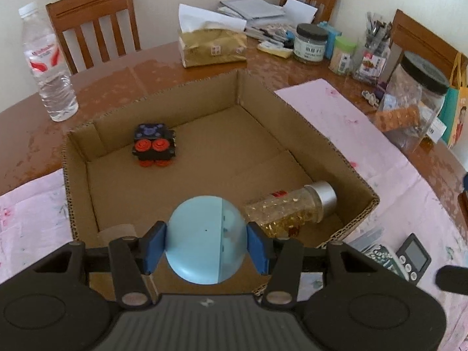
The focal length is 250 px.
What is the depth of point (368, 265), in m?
0.071
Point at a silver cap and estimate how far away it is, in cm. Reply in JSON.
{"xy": [326, 199], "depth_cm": 20.6}
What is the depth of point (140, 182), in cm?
28.0
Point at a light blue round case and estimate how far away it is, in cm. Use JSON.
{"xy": [200, 237], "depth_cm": 13.3}
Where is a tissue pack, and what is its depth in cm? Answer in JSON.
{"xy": [213, 43], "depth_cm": 42.6}
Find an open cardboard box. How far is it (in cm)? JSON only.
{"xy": [275, 102], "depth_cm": 27.7}
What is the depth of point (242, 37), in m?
0.424
